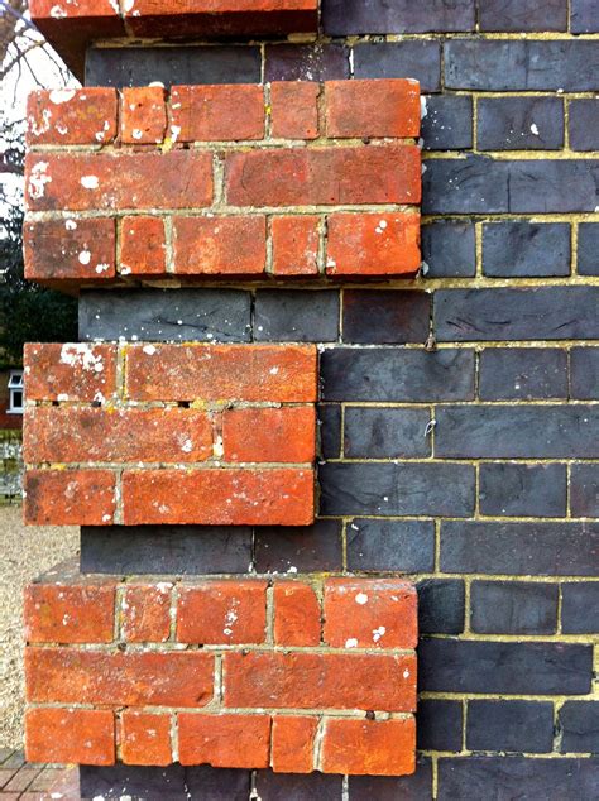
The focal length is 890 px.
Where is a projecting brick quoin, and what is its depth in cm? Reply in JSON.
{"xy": [225, 182], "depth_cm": 104.4}
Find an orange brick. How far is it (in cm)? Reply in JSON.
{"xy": [219, 495], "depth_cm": 103.6}
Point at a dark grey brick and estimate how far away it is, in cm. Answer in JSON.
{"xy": [172, 66], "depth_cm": 108.8}
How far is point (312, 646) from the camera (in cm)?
103.9
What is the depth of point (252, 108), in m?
1.04
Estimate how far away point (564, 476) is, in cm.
107.8
